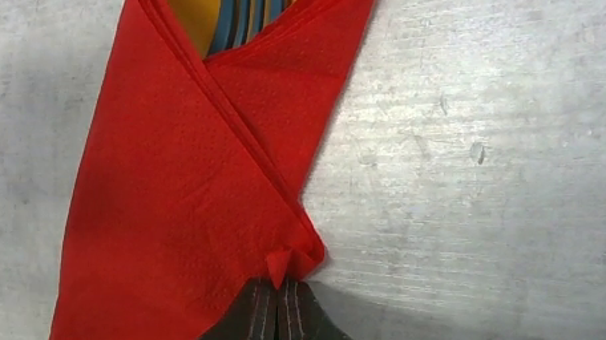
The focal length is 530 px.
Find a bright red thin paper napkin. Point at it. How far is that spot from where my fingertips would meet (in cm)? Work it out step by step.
Where the fingertips would meet: pixel (268, 284), depth ≈ 14.9 cm
Bright red thin paper napkin: pixel (185, 210), depth ≈ 15.0 cm
Forward = object depth − fingertip depth = 15.0 − 14.9 = 0.1 cm
Right of the fingertips ≈ -2.4 cm
Down from the fingertips ≈ -2.1 cm
Distance = √(forward² + right² + down²) = √(0.1² + (-2.4)² + (-2.1)²) = 3.2 cm
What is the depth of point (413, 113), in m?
0.136
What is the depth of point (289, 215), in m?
0.147
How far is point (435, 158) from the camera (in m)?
0.134
